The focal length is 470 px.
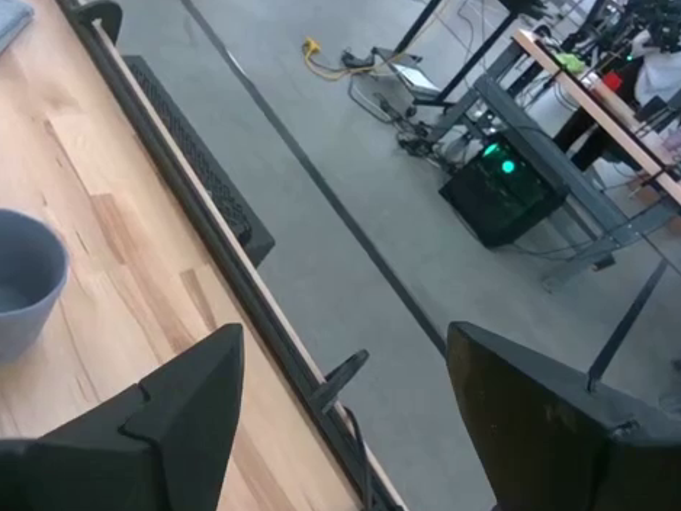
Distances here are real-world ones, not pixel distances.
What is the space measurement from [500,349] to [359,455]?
414 millimetres

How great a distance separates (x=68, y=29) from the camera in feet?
1.99

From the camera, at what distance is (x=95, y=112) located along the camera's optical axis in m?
0.55

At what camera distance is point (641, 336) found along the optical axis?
10.270ft

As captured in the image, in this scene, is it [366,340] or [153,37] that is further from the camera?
[153,37]

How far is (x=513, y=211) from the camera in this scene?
8.512ft

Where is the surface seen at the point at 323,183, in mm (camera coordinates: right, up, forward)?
(-87, 335, 2209)

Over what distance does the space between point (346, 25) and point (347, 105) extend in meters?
1.09

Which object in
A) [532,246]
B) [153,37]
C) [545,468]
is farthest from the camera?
[532,246]

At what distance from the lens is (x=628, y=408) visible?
2.66 inches

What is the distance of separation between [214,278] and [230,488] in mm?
215

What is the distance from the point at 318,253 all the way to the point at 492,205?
1200mm

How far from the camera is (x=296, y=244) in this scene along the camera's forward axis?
1.87 metres

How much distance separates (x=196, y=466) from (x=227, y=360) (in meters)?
0.02

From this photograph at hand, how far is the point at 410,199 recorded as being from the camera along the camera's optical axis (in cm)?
255.9

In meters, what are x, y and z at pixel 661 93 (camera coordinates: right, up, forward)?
(1.613, 0.818, 2.510)

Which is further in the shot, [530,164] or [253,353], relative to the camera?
[530,164]

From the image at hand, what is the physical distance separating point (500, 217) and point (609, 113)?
27.23 inches

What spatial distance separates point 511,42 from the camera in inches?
102.07

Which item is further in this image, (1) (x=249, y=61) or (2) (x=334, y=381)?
(1) (x=249, y=61)

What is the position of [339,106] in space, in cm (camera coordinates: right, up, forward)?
(-1.5, 86.1, 274.0)

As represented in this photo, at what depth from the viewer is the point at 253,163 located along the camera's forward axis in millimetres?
2014

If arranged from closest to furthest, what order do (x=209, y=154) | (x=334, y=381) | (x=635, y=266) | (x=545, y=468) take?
(x=545, y=468) < (x=334, y=381) < (x=209, y=154) < (x=635, y=266)
